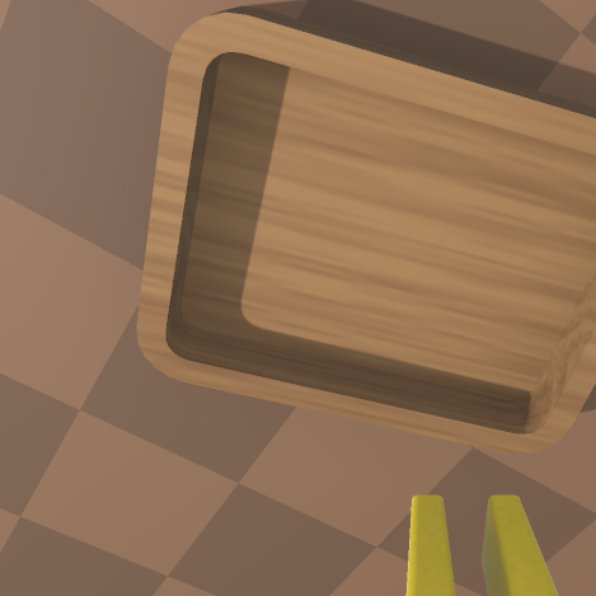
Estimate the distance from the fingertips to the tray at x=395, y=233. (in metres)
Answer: I estimate 0.086 m.
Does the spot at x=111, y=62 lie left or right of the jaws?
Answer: Should be left.
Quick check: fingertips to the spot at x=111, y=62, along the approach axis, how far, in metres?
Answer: About 0.086 m.
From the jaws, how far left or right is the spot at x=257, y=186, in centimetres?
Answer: 4.3 cm to the left, roughly.
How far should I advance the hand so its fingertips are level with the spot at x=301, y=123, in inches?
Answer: Approx. 3.3 in.
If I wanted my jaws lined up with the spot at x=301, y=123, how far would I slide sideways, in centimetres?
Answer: 3.1 cm to the left, roughly.
